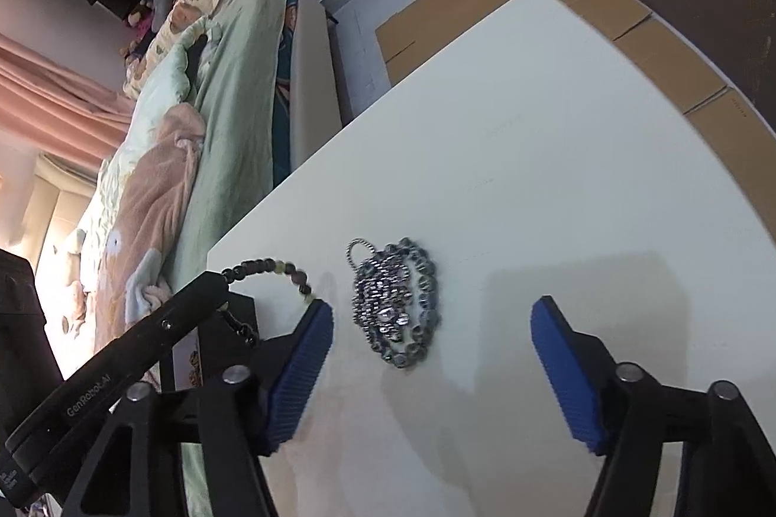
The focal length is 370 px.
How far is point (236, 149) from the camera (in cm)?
53.3
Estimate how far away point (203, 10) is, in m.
1.294
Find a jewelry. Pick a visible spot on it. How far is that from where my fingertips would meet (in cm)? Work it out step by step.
Where the fingertips would meet: at (433, 306), depth ~ 12.9 cm
Jewelry: at (395, 333), depth ~ 19.5 cm
Forward = object depth - fingertip depth = 19.5 - 12.9 = 6.6 cm
Right of the fingertips ~ -2.1 cm
Down from the fingertips ~ 3.5 cm
Distance = sqrt(forward**2 + right**2 + down**2) = sqrt(6.6**2 + (-2.1)**2 + 3.5**2) = 7.8 cm
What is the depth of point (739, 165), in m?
0.459
